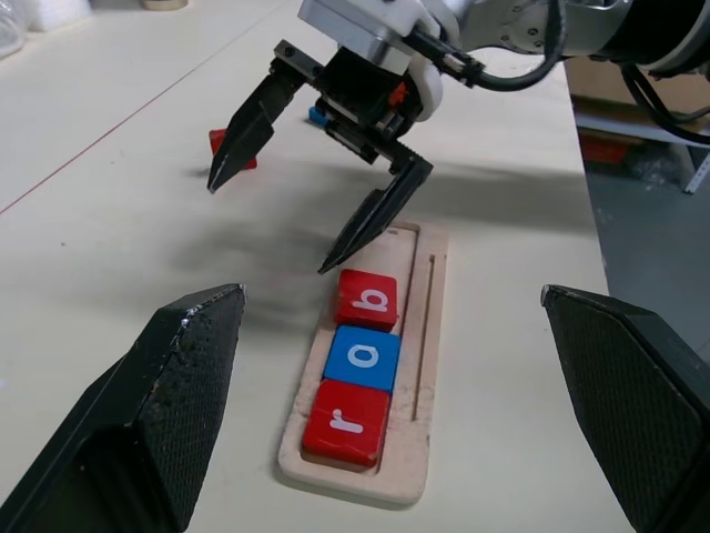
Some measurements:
farther one between point <186, 466> and point <378, 473>	Point <378, 473>
point <444, 300> to point <186, 466> straight line	20.4 centimeters
est. distance point <626, 356> to point <378, 473>	13.8 centimeters
distance from camera to point <433, 94>	22.4 centimeters
point <293, 436> vs point <665, 472> nearer	Point <665, 472>
closer one (point <626, 356>, point <444, 300>)	Point <626, 356>
d(point <433, 94>, point <665, 472>)	20.0 centimeters
